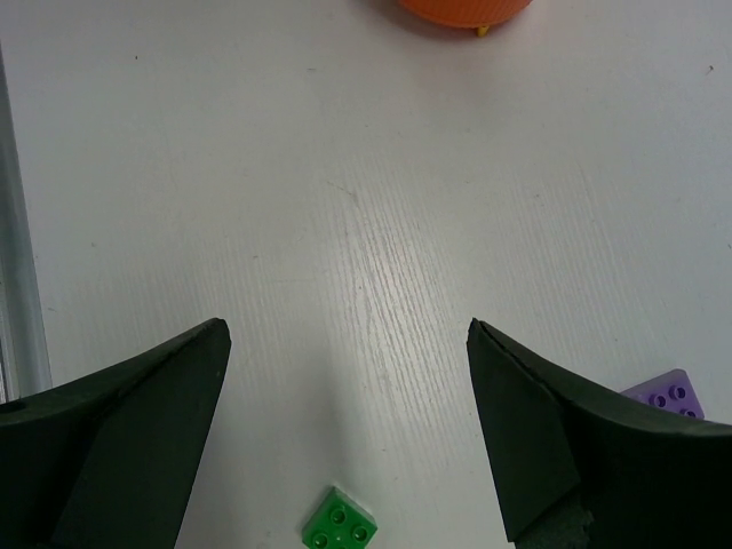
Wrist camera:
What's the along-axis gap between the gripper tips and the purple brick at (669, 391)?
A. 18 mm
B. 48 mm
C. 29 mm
B. 48 mm
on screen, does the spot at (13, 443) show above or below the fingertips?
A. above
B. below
B. below
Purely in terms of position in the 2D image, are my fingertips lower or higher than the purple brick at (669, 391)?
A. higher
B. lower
A. higher
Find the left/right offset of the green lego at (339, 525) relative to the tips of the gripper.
left by 9 mm
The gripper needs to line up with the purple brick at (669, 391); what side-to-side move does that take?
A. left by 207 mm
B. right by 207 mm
B. right by 207 mm
